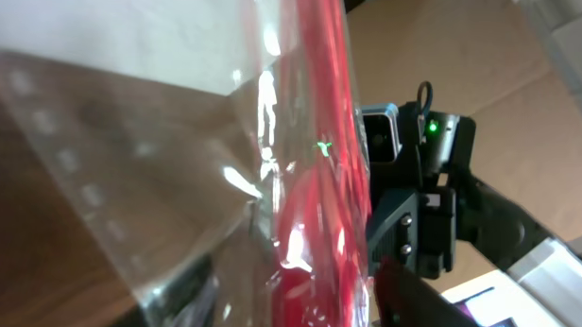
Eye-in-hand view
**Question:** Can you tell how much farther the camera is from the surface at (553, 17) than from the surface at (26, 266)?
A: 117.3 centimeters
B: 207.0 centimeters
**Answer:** B

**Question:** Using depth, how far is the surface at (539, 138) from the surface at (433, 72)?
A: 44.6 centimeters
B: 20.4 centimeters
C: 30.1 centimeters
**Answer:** C

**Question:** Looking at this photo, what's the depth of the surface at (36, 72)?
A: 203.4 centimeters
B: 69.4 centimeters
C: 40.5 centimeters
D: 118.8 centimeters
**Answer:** C

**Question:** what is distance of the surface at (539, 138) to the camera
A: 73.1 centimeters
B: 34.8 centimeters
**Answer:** A

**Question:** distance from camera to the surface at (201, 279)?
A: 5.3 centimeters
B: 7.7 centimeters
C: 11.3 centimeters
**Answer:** B

